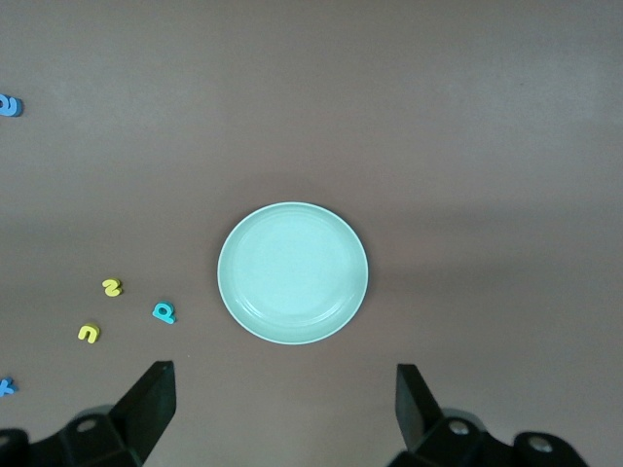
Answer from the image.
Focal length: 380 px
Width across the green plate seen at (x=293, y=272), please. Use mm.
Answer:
199 mm
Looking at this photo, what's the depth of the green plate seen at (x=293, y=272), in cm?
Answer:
51.8 cm
